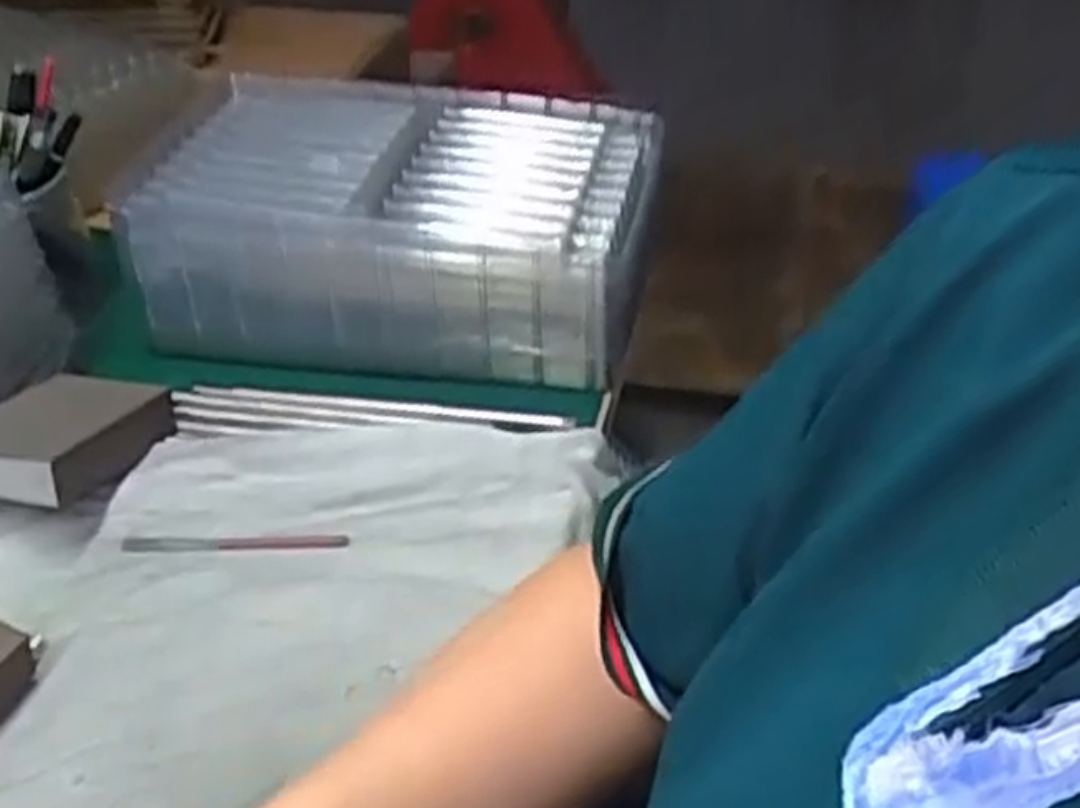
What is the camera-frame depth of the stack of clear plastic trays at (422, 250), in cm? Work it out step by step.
Opposite edges: (113, 208), (643, 251)
True span parallel to the image plane: about 31.1 cm
Apparent span = sqrt((643 - 113)^2 + (251 - 208)^2) = 532 px
Focal length: about 1220 px
Distance = focal length * true span / apparent span = 1220 * 31.1 / 532 = 71.3 cm
